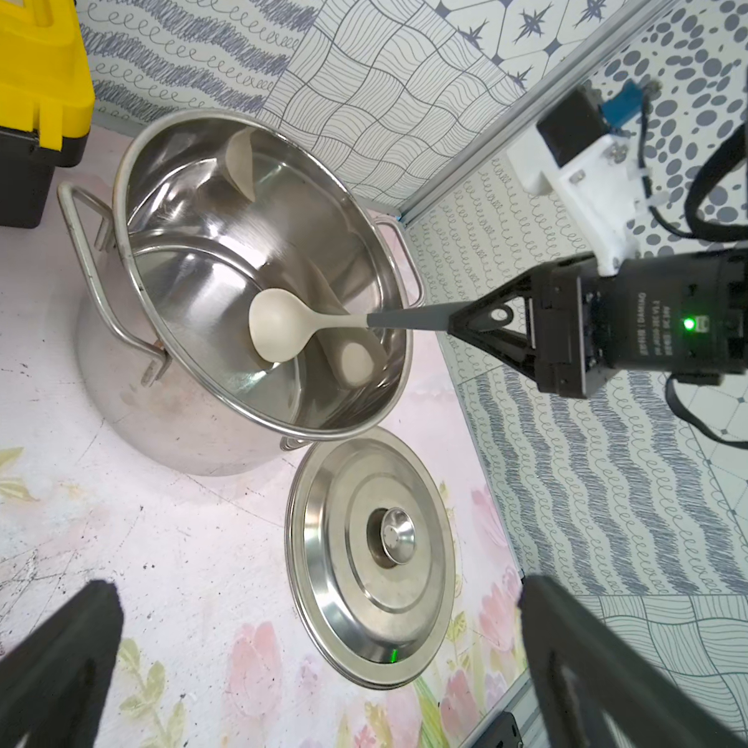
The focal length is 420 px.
Prompt: How far should the hand move laterally to line up with the pot seen at column 229, row 216, in millimeters? No need to be exact. Return JSON. Use signs: + is right.
Response: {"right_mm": -95}

Prompt: As viewed from the wrist camera, by how much is the pot seen at column 229, row 216 above or below the gripper's line, in millimeters? No need to be exact. Return JSON. Use signs: + is up.
Response: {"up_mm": 17}

Prompt: How far must the jaws travel forward to reach the level of the lid seen at column 371, row 562, in millimeters? No need to be exact. Return JSON.
Response: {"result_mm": 257}

Prompt: By how much, and which way, is the lid seen at column 371, row 562 off to the side of the gripper, in millimeters? No need to be exact. Return JSON. Positive means right.
Response: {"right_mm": 58}

Prompt: The spoon seen at column 283, row 323 — how far ahead of the fingertips along the approach axis, in millimeters? No need to be exact. Return JSON.
Response: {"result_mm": 383}

Prompt: Is the pot seen at column 229, row 216 still farther away than 300 millimeters along the line the tool tip is pointing? Return JSON.
Response: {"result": true}

Prompt: side-to-side offset of the spoon seen at column 283, row 323 from fingertips
(Unit: millimeters) No need to be exact. Return JSON. Count right as positive.
Response: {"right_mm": -39}

